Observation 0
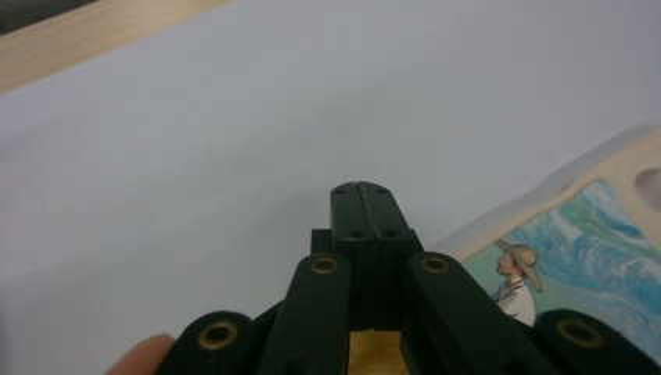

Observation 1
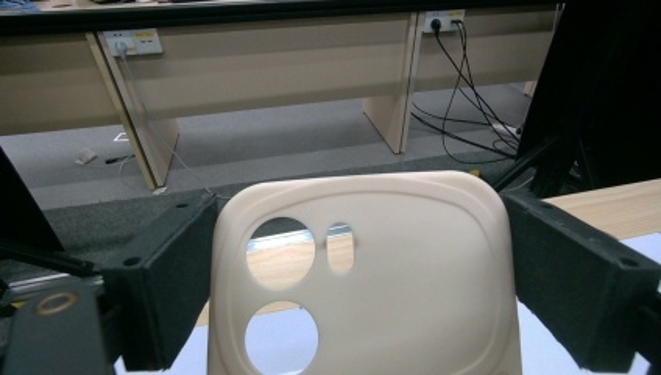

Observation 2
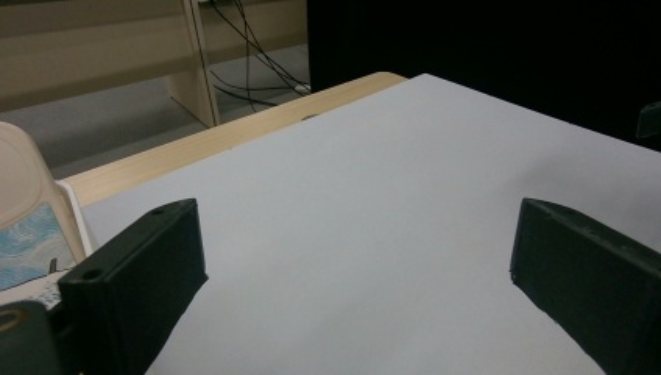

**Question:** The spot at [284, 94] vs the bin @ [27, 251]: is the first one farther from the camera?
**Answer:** yes

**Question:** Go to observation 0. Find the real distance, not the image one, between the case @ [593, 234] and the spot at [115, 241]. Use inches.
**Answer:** 6.8 inches

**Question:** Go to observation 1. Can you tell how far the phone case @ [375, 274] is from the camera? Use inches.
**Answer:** 3.5 inches

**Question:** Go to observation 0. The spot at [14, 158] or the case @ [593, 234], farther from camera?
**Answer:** the spot at [14, 158]

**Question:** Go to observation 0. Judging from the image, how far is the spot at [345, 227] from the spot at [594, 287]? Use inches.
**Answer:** 3.3 inches

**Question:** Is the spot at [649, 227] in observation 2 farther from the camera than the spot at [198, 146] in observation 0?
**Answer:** yes

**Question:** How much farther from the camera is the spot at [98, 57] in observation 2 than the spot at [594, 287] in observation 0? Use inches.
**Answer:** 48.3 inches

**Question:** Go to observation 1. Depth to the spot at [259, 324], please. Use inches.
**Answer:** 11.5 inches

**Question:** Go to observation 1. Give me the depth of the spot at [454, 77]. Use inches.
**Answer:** 61.0 inches

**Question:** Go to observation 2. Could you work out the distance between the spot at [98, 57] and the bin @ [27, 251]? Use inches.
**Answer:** 58.2 inches

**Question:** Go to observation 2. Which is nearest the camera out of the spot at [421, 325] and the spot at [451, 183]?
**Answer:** the spot at [421, 325]

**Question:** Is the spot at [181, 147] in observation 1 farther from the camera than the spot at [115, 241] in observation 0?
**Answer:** yes

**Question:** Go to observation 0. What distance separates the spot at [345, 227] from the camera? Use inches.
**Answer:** 3.2 inches

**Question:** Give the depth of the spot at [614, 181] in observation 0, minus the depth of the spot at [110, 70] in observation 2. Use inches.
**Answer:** -49.3 inches

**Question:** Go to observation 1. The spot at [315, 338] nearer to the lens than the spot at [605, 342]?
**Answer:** no

